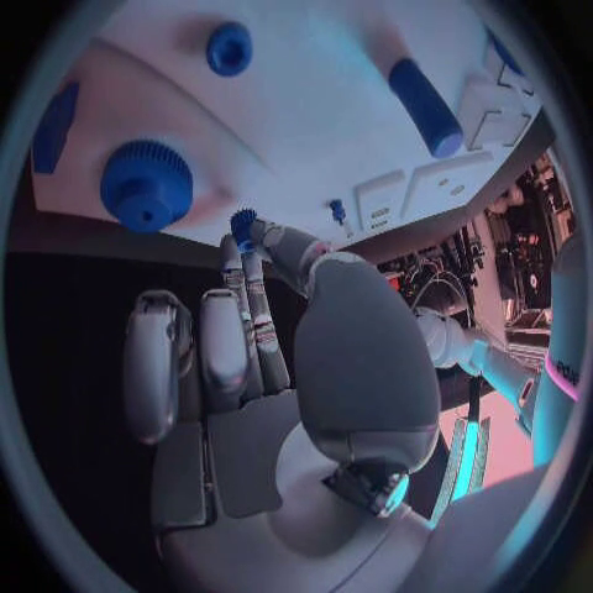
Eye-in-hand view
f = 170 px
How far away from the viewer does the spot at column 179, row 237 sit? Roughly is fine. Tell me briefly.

146 millimeters from the camera.

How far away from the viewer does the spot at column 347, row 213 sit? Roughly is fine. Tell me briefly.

184 millimeters from the camera.

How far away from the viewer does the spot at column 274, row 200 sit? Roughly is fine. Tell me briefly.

139 millimeters from the camera.

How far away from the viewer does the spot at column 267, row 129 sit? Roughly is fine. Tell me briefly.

68 millimeters from the camera.

